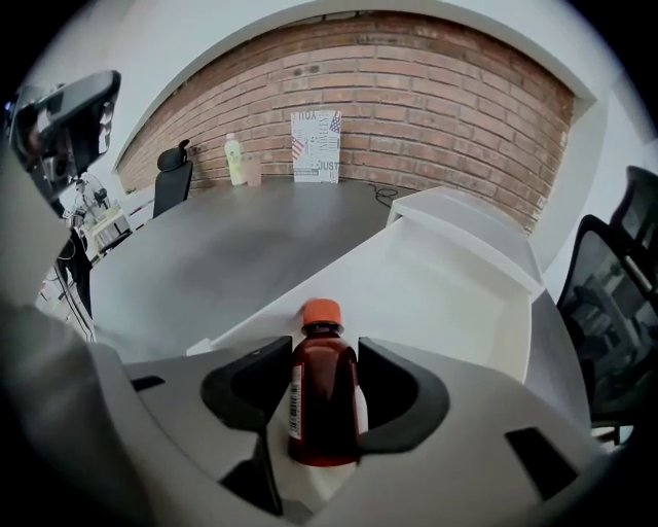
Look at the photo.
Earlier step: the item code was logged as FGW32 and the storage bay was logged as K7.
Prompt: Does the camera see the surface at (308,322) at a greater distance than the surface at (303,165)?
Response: No.

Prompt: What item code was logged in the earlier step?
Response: The item code logged was FGW32.

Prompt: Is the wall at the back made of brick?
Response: Yes, it is brick.

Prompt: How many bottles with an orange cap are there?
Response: There is one bottle with an orange cap.

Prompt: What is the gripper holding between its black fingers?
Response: A dark-red bottle is between the gripper's black fingers.

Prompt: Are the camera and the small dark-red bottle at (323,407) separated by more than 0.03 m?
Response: Yes.

